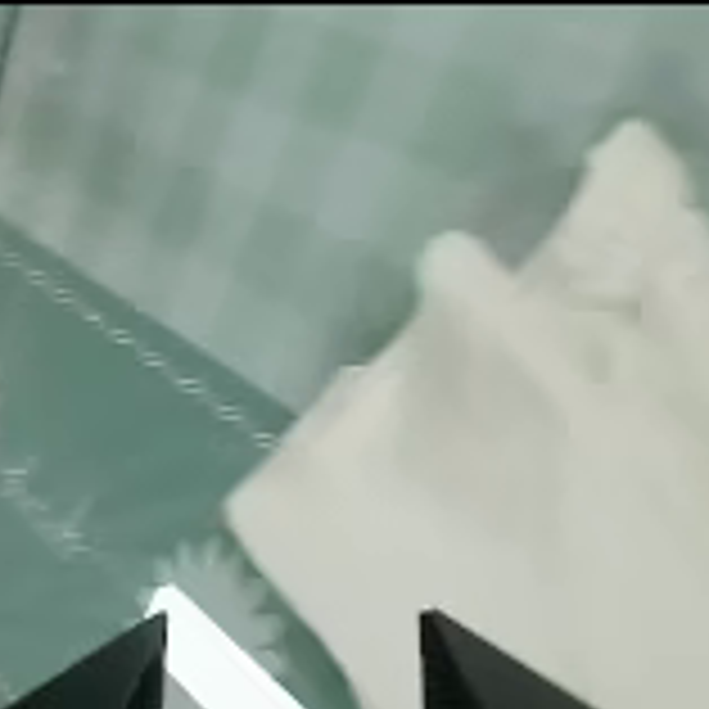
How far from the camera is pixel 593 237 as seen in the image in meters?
0.368

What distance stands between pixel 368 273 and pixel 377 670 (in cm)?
16.6

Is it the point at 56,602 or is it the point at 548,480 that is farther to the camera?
the point at 56,602

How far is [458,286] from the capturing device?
1.334 feet

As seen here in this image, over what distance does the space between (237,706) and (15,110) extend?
399mm

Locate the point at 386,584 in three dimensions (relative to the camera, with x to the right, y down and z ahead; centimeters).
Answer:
(1.3, 9.5, 42.1)

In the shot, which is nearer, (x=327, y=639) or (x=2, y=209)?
(x=327, y=639)

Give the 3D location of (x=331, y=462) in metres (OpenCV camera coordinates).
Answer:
(-0.010, 0.047, 0.444)

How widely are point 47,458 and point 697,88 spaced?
1.386ft

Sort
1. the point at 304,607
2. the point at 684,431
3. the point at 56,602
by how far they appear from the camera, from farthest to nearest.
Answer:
the point at 56,602 > the point at 304,607 > the point at 684,431

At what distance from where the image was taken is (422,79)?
423mm

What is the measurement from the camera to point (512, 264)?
392mm

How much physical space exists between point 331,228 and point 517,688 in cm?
32.4

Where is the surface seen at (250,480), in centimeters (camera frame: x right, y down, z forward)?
(-4.8, 5.9, 47.7)

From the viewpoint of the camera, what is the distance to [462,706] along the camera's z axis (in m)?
0.161

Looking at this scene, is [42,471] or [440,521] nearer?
[440,521]

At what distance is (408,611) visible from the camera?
0.413 metres

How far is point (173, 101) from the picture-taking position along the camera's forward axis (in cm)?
54.4

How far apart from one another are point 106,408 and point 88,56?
204 millimetres

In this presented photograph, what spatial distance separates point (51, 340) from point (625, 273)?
37.4 cm

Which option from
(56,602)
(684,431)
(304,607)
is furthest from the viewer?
(56,602)

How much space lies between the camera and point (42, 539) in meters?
0.610

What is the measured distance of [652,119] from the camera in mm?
354
